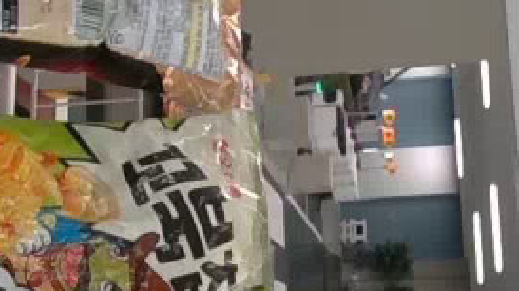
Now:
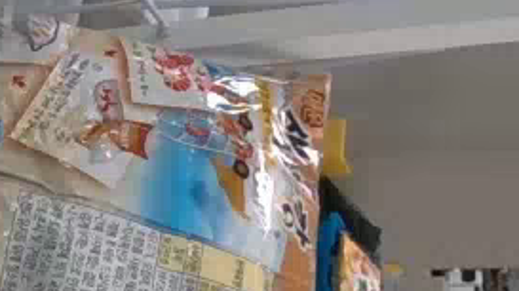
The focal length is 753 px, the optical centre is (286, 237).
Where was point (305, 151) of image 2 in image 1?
out of view
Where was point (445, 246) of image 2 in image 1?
[308, 57]
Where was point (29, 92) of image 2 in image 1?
out of view
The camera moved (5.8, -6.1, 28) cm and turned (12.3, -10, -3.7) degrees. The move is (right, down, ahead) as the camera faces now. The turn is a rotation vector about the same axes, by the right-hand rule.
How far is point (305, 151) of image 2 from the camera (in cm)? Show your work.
Same point in image 1: out of view, so can't triangulate
Depth by eye ≈ 27.4 cm
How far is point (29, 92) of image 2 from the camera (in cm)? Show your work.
Same point in image 1: out of view, so can't triangulate
Depth by eye ≈ 21.6 cm
